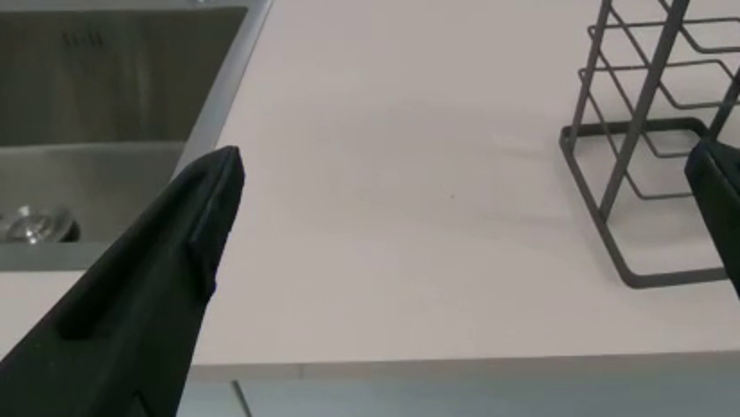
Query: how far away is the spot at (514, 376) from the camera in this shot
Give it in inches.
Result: 12.5 in
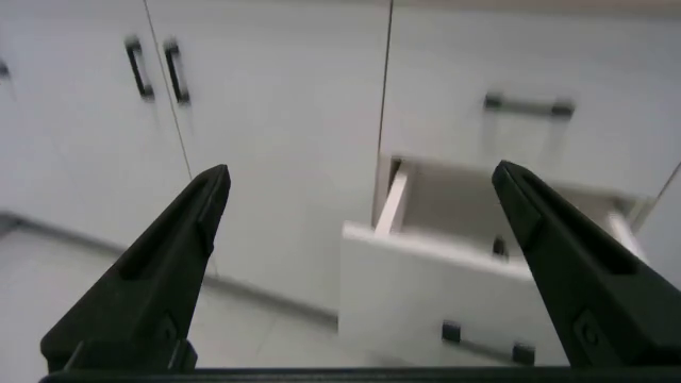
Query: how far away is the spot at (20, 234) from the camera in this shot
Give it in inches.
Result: 41.7 in
